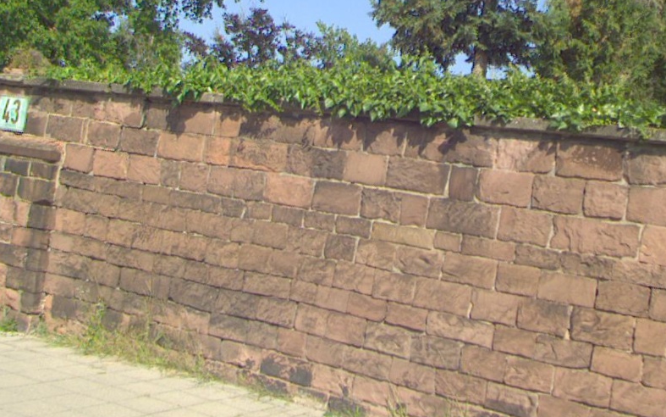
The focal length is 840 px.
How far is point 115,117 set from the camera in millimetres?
6724

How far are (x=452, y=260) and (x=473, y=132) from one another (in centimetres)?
78

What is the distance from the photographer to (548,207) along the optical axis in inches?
194

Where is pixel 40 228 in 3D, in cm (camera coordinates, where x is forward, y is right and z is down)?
(695, -240, 15)

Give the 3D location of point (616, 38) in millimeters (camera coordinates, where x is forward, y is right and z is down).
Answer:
(20347, 7027, -4045)

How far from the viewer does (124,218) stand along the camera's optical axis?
21.9ft

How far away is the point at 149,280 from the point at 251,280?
944 mm

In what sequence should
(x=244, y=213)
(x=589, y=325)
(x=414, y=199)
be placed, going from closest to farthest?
1. (x=589, y=325)
2. (x=414, y=199)
3. (x=244, y=213)

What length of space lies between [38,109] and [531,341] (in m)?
4.63

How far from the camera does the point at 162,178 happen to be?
6.54m

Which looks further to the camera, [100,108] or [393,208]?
[100,108]

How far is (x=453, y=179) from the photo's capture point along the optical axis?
5.27 m

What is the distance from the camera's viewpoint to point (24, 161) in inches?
279

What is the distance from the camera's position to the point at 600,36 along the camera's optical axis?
2061cm

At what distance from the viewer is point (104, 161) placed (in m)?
6.78

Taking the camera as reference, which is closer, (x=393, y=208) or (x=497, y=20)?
(x=393, y=208)

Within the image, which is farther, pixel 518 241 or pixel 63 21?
pixel 63 21

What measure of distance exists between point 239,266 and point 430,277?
151 centimetres

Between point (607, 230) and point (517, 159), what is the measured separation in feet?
2.24

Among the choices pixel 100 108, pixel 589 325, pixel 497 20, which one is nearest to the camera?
pixel 589 325

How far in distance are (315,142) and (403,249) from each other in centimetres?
98

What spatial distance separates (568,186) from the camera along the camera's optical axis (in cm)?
490

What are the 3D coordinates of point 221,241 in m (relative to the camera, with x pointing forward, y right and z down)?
(6.15, -0.81, 0.22)
